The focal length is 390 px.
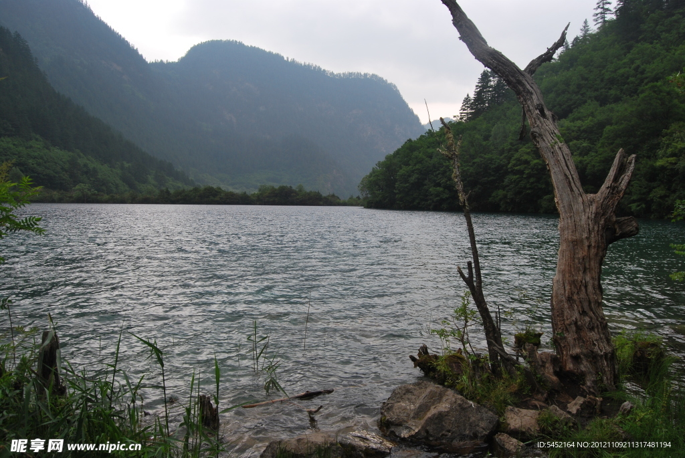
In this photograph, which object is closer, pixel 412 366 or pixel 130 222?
pixel 412 366

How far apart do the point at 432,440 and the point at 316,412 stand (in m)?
2.08

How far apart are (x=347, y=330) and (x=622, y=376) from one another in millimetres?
6605

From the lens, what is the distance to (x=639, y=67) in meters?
77.6

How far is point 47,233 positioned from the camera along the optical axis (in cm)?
3700

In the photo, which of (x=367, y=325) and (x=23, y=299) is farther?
(x=23, y=299)

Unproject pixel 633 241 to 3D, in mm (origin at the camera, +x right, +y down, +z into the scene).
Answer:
(23879, 987, 31859)

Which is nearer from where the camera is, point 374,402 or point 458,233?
point 374,402

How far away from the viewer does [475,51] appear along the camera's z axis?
7797 mm

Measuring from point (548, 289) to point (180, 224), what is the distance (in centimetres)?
4713

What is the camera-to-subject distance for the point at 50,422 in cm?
367

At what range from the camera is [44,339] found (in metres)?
4.82

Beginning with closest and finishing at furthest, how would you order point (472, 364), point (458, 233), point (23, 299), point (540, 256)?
point (472, 364), point (23, 299), point (540, 256), point (458, 233)

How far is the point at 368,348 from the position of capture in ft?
32.8

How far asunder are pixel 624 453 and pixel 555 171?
179 inches

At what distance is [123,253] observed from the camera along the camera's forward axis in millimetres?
26484

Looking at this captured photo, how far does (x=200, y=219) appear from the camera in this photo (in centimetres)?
6309

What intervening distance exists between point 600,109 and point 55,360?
293ft

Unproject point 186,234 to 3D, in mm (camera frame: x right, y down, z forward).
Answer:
(-16156, 556, 40375)

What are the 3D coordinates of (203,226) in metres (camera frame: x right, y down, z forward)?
(-17.77, -0.26, 49.53)

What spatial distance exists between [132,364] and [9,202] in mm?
5331

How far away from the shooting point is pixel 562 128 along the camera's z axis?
2768 inches

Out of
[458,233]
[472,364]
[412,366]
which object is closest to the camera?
[472,364]
